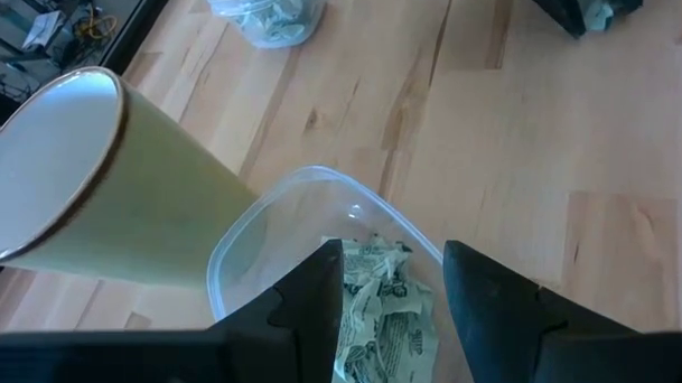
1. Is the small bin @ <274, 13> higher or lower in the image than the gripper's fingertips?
higher
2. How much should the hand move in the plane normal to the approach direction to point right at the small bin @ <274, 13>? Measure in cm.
7.9 to the left, then 9.1 up
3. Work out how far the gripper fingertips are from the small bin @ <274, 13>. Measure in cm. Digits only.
24.6
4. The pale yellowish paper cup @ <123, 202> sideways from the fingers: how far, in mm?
108 to the left
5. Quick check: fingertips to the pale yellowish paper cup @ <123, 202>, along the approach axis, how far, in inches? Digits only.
1.6
